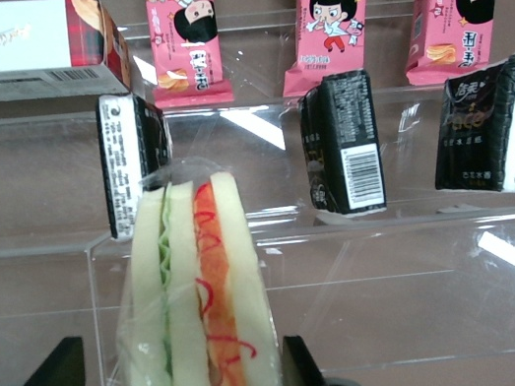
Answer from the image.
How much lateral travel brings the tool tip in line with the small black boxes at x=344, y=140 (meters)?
right 0.080 m
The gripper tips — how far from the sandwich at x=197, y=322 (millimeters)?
24 mm
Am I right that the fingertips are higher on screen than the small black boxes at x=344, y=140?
no
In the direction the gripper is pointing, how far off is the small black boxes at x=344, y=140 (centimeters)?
5.6 cm
